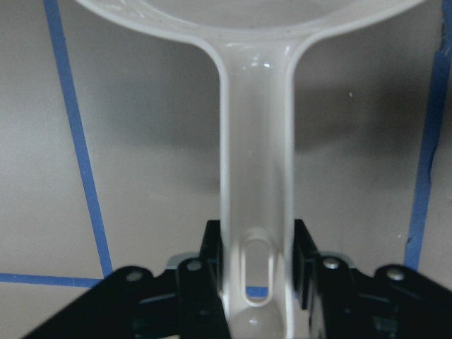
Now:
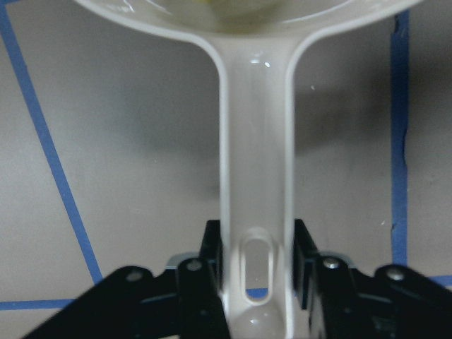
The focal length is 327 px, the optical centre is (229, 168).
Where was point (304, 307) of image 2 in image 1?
on the gripper
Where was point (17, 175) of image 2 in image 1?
[36, 148]
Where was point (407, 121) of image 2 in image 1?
[438, 139]
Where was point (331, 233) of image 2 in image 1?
[347, 240]
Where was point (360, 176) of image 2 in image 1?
[384, 188]
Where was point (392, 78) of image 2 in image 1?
[429, 95]
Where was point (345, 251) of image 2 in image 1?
[358, 260]
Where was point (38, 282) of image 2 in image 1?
[44, 257]
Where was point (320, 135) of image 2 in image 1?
[350, 142]
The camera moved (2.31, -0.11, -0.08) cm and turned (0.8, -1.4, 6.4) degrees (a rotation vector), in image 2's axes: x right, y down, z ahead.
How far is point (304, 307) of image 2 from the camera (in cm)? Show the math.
Match in image 1: it moves with the camera, so can't triangulate
Depth: about 12.3 cm
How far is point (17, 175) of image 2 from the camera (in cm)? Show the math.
Match in image 1: (36, 148)
Lens distortion: small
With the camera's turn undone = (36, 148) rotated by (-0.8, 1.4, -6.4) degrees = (46, 174)
Shift in x = 46 - 17 = 29 px
Pixels from centre = 46 - 229 = -183 px
Depth = (focal length * move right - pixels from centre * move ahead) / shift = (327 * 2.31 - (-183) * (-0.08)) / 29 = (755.37 - 14.64) / 29 = 740.73 / 29 = 25.5 cm
